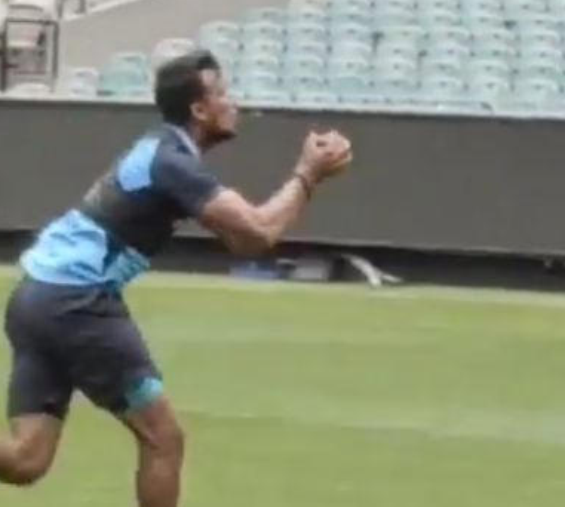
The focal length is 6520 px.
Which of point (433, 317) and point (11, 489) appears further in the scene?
point (433, 317)

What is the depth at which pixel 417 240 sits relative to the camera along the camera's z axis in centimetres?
5169

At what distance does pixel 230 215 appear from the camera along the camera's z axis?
18.8 m

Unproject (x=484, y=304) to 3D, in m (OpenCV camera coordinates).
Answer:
(1.47, 0.37, 47.59)

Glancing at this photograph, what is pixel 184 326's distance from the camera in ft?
141

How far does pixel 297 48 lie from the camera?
207ft

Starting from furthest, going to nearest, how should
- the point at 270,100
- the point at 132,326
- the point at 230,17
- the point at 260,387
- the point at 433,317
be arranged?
1. the point at 230,17
2. the point at 270,100
3. the point at 433,317
4. the point at 260,387
5. the point at 132,326

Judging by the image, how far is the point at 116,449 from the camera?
29.6m

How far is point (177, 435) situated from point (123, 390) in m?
0.21

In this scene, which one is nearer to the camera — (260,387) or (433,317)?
(260,387)

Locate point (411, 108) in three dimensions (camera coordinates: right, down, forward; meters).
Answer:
(1.04, -1.16, 52.50)

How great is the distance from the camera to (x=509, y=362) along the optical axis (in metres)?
38.2

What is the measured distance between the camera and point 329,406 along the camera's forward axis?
33.3 metres

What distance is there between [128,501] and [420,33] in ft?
122

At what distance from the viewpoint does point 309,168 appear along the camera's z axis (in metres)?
18.5

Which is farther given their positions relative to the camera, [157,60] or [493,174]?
[157,60]

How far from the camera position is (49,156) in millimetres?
54973

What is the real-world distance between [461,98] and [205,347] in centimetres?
1785

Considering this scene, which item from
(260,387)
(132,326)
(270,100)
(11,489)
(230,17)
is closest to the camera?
(132,326)

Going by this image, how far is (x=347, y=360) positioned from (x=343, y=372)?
4.72ft

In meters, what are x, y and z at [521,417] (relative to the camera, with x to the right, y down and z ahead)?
(1.19, 0.82, 32.43)

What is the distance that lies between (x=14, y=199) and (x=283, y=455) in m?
26.5

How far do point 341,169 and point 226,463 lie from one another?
962cm
